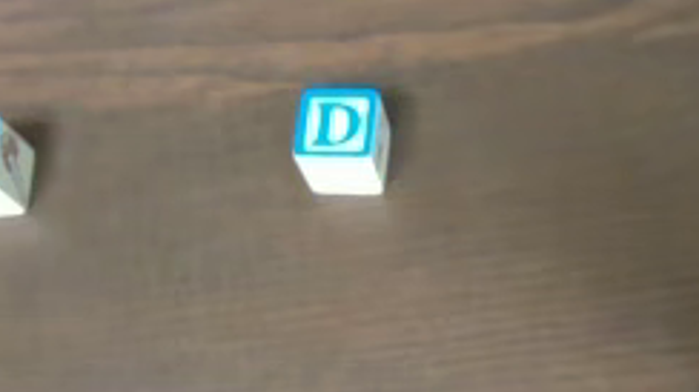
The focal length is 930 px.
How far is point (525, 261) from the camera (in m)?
0.355
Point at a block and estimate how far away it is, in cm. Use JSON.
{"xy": [345, 133], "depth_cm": 34.8}
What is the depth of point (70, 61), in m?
0.408
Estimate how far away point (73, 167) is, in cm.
39.1
